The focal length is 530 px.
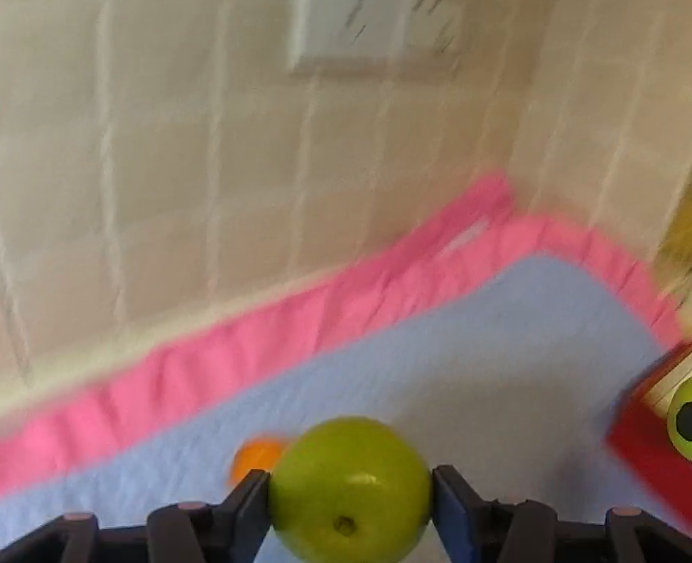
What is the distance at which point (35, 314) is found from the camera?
0.296 m

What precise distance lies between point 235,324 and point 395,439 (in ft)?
0.879

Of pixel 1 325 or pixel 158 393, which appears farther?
pixel 158 393

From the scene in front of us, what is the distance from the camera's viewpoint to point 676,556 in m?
0.068

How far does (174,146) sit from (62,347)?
0.154m

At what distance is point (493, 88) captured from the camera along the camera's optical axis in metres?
0.491

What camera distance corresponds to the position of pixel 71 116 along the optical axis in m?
0.256

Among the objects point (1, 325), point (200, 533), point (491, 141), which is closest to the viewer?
point (200, 533)

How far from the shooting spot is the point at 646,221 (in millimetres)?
473

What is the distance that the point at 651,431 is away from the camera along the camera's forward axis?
0.325 m

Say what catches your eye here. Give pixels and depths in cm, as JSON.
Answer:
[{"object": "red box", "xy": [655, 446], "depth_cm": 32.4}, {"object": "orange", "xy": [258, 456], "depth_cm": 28.7}, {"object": "blue quilted mat", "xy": [492, 339], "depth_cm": 45.5}, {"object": "green apple", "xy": [349, 495], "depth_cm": 12.9}]

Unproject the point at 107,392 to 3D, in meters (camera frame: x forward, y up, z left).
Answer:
(0.326, -0.071, 0.162)

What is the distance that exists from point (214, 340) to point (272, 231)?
94 millimetres

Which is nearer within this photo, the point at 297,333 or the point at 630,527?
the point at 630,527

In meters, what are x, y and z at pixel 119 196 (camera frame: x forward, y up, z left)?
(0.302, 0.055, 0.138)

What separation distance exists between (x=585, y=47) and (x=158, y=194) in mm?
435

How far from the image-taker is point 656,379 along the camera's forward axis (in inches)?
13.72

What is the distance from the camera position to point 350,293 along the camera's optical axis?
0.448m
